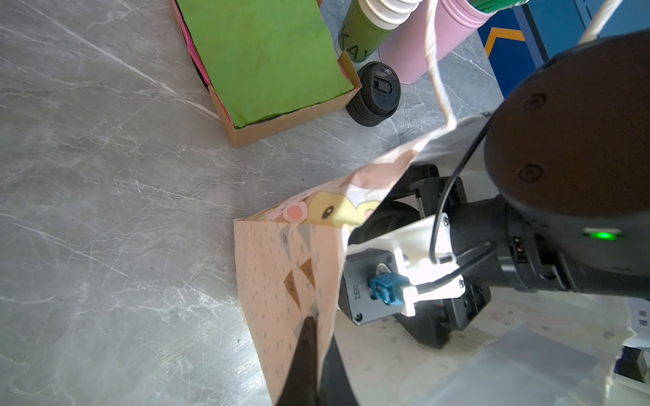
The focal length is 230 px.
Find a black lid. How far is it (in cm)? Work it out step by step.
Location: (371, 107)
Endpoints: (360, 90), (398, 102)
Span in pixels = √((398 - 360)² + (102 - 90)²) = 40 px
Physical span ≈ 6.8 cm
Distance = focal length × physical span / span in pixels = 230 × 6.8 / 40 = 39.1 cm
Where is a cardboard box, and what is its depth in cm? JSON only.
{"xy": [256, 131], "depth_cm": 31.0}
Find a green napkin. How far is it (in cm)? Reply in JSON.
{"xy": [262, 43], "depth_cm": 31.8}
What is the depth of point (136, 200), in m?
0.280
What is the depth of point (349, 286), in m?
0.128
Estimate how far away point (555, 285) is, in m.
0.132
